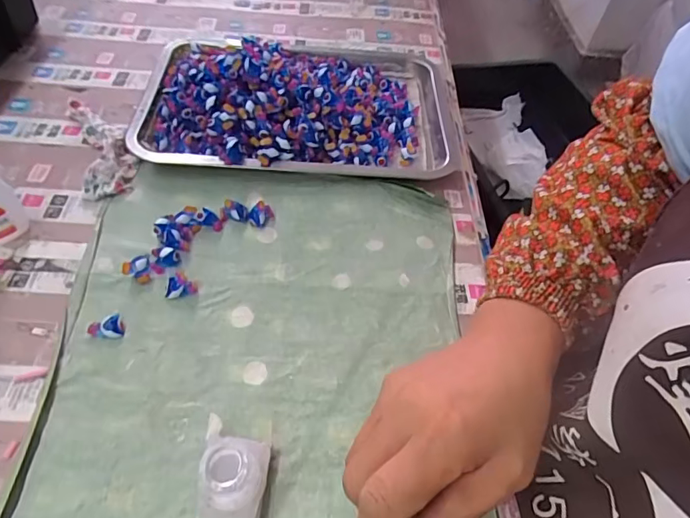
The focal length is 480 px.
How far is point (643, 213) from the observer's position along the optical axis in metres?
0.316

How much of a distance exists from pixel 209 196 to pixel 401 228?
177mm

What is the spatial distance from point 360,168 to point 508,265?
17.3cm

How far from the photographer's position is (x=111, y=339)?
0.340 meters

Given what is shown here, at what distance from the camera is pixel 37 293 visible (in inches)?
14.17

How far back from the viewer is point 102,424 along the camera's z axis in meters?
0.305

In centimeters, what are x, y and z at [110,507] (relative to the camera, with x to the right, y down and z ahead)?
(-13.6, 14.4, 27.9)

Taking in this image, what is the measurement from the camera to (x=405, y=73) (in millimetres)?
558

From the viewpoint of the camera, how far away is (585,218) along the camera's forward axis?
0.305m

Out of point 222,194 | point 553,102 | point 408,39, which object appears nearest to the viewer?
point 222,194

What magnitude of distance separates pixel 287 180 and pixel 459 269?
174 millimetres

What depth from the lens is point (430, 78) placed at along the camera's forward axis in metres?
0.547

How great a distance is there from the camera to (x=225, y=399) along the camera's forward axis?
324 mm

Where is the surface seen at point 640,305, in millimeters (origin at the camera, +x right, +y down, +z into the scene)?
(137, 21, 223)

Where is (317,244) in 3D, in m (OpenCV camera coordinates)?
(-0.024, -0.013, 0.412)

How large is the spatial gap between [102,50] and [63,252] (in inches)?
11.31

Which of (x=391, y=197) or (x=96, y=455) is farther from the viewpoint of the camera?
(x=391, y=197)

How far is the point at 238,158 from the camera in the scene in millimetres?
429

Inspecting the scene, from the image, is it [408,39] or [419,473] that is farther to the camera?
[408,39]

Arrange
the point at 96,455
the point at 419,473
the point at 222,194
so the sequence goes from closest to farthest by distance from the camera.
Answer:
the point at 419,473
the point at 96,455
the point at 222,194

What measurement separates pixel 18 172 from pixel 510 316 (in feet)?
1.410

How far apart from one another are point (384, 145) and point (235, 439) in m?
0.302

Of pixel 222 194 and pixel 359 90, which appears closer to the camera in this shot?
pixel 222 194
